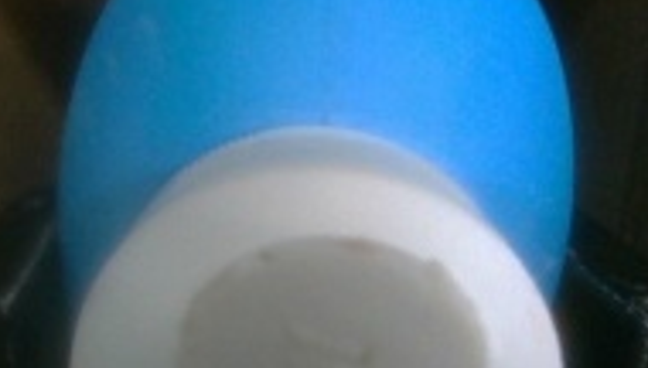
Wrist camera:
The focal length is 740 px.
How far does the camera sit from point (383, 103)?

About 70 mm.

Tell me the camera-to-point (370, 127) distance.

About 70 mm.

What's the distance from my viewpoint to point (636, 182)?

About 93 mm.

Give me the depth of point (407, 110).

About 71 mm.

